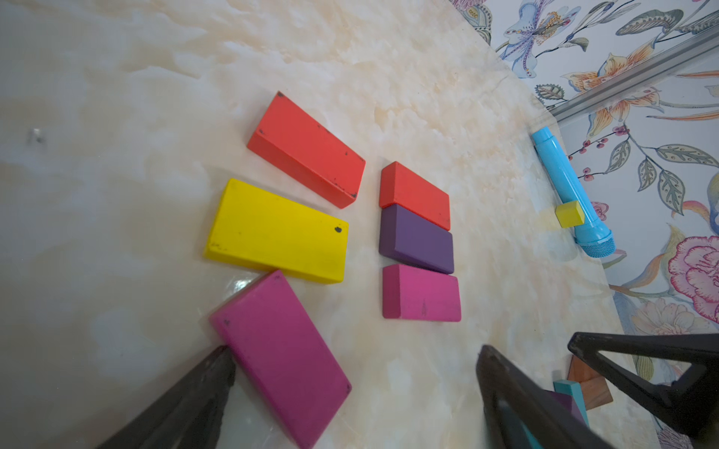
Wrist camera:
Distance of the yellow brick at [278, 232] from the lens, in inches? approx. 4.3 inches
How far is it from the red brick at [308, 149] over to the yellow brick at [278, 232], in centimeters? approx. 4.4 centimeters
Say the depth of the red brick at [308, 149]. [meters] approx. 0.129 meters
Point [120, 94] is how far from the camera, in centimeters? approx. 9.8 centimeters
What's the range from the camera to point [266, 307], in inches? approx. 3.8 inches
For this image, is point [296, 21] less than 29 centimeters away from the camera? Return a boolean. true
